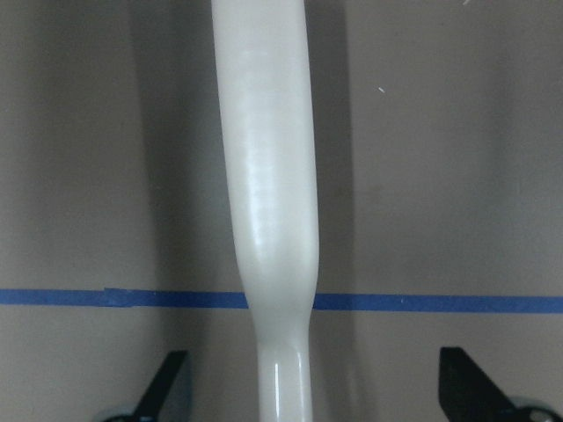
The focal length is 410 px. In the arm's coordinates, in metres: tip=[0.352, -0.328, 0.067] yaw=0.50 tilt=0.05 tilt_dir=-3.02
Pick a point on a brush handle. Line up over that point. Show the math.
Brush handle: pixel (260, 34)
Going straight down, the gripper lands at: (312, 335)
Gap right in the picture ≈ -0.018 m
Gap up in the picture ≈ 0.128 m
Picture right, in the arm's axes = (cos(yaw), sin(yaw)) = (cos(0.50), sin(0.50)) = (0.878, 0.479)
Picture up, in the arm's axes = (-sin(yaw), cos(yaw)) = (-0.479, 0.878)
Move = gap right · picture right + gap up · picture up = -0.018 · (0.878, 0.479) + 0.128 · (-0.479, 0.878) = (-0.077, 0.104) m
New position = tip + move = (0.352, -0.328) + (-0.077, 0.104) = (0.275, -0.224) m
Distance to move = √((-0.077)² + 0.104²) = 0.129 m
Lined up before moving (within 0.02 m)? 0.129 ≥ 0.02, so no
